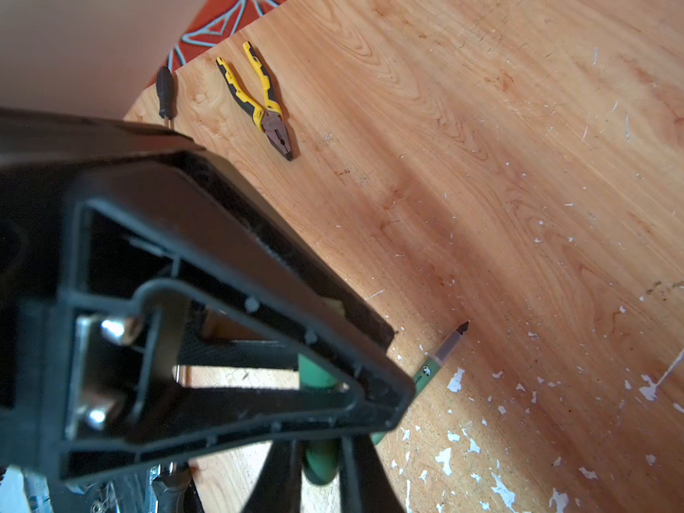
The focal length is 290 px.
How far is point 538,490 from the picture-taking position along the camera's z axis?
230mm

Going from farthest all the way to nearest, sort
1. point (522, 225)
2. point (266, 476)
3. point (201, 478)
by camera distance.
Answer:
1. point (522, 225)
2. point (201, 478)
3. point (266, 476)

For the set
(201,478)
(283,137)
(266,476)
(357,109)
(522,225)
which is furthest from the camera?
(357,109)

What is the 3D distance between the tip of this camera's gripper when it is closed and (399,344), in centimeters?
17.9

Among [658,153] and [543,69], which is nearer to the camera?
[658,153]

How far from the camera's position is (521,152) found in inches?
12.09

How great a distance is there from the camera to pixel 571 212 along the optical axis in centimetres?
28.6

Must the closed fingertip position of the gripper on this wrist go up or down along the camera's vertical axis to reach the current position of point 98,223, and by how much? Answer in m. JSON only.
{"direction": "up", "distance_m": 0.053}

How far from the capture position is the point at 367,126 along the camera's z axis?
329mm

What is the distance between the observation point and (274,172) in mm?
321

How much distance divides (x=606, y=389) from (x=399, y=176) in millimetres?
239

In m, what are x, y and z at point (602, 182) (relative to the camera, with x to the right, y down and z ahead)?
(0.248, -0.067, 0.293)

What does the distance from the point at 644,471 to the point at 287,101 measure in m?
0.449

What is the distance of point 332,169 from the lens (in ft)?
1.041

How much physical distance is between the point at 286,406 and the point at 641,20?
20.67 inches

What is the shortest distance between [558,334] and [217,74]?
0.467 m

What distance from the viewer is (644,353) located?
0.250 metres

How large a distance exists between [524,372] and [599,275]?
106mm

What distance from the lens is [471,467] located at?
0.772 feet

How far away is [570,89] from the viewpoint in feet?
1.063

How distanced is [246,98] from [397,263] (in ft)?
0.830

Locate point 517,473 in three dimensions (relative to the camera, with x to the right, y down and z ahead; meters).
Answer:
(0.131, 0.153, 0.233)

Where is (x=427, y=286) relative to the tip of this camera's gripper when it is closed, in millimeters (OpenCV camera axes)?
(86, -22, 180)

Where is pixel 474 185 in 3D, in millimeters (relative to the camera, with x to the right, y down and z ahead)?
(133, -68, 300)

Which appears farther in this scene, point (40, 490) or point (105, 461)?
point (40, 490)

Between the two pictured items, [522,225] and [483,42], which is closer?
[522,225]

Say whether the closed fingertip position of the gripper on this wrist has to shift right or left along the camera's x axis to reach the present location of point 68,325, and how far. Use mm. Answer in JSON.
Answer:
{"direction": "left", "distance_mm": 42}
